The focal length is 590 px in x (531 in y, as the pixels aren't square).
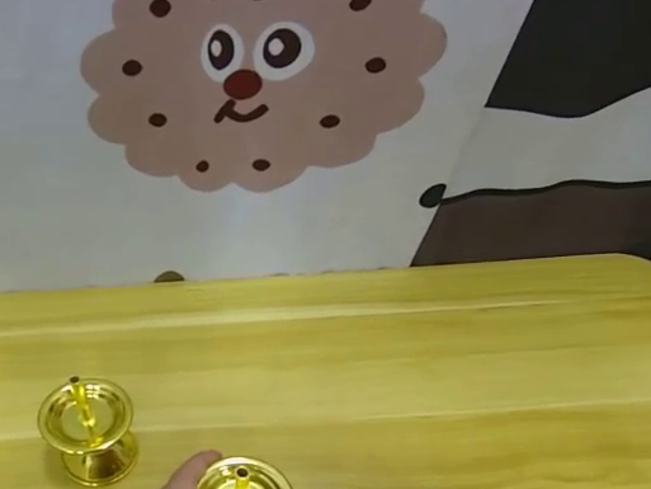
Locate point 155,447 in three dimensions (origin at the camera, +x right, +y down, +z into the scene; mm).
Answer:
(-141, 191, 476)

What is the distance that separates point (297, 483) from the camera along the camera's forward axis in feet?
1.542

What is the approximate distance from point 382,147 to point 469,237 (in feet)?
0.713

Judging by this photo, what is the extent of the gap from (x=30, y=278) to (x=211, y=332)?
0.207 meters

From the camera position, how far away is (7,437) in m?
0.456

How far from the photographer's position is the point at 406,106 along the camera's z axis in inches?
20.81

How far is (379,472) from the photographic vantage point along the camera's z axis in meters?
0.493

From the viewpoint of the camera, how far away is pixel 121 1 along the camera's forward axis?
1.315ft

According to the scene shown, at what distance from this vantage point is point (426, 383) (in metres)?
0.577

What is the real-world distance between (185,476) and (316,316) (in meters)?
0.278

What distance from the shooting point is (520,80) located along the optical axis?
1.795ft

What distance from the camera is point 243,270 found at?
0.654 meters

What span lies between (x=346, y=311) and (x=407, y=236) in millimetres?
112

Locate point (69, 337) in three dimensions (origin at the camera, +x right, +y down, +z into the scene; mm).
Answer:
(-250, 98, 545)

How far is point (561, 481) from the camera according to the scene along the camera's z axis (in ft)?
1.696

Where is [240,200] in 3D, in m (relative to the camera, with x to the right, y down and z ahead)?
(-0.080, -0.047, 0.573)
